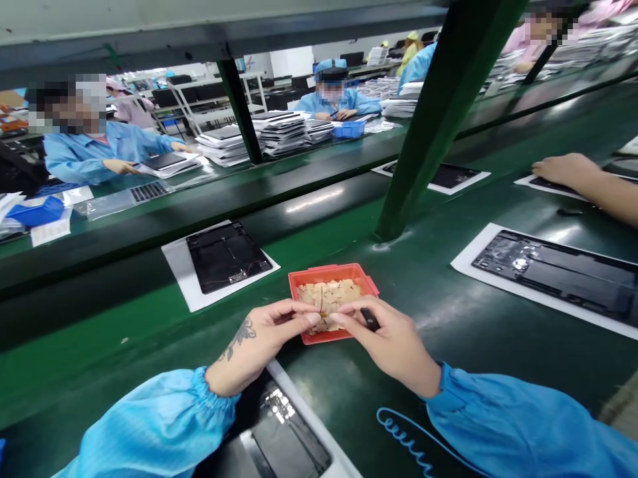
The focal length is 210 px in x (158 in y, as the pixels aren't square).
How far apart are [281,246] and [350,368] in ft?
1.056

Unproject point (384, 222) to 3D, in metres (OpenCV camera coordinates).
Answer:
(0.129, -0.045, 0.451)

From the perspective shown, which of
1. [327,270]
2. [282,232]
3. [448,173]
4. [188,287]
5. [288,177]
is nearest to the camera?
[327,270]

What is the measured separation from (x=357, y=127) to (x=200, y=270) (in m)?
1.090

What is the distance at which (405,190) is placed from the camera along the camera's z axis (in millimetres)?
362

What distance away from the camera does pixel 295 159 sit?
3.219ft

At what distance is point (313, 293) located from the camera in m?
0.385

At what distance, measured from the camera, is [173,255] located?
48.2 cm

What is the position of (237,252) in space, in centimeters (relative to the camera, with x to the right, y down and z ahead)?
(-19.9, 4.5, 48.8)

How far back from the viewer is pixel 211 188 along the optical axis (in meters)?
0.770

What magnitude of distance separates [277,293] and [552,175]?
2.634 feet

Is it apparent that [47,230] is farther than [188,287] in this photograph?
Yes

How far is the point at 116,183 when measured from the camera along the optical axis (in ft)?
3.277

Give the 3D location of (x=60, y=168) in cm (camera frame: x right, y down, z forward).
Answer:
(-107.7, -39.0, 71.7)

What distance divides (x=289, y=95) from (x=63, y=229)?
3.367 meters

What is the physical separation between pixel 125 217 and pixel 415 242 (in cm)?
90.5

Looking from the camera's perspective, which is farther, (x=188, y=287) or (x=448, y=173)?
(x=448, y=173)

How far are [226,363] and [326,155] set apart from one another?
1.116 meters

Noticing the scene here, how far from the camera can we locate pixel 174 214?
664 millimetres

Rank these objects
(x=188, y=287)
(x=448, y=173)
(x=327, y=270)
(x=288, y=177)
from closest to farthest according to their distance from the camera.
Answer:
(x=327, y=270), (x=188, y=287), (x=448, y=173), (x=288, y=177)

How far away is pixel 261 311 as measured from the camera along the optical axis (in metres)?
0.237

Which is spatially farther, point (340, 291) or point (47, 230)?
point (47, 230)

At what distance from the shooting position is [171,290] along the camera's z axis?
1.350 feet
